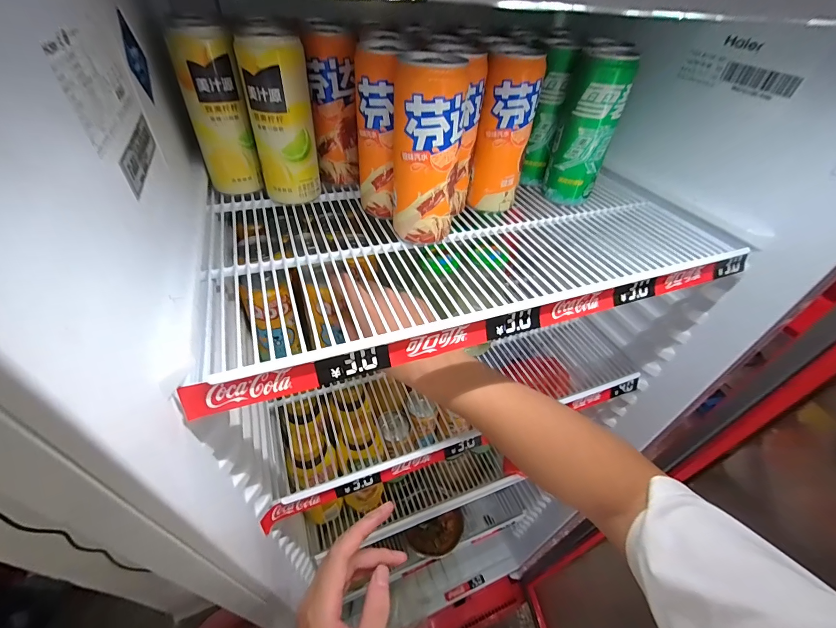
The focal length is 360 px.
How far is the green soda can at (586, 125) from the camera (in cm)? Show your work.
Endpoints: (616, 44), (562, 204)
Actual span ≈ 18.3 cm
Span in the image = √((616 - 562)² + (204 - 44)²) = 169 px
Distance from the camera = focal length × actual span / span in the image = 360 × 18.3 / 169 = 39.0 cm
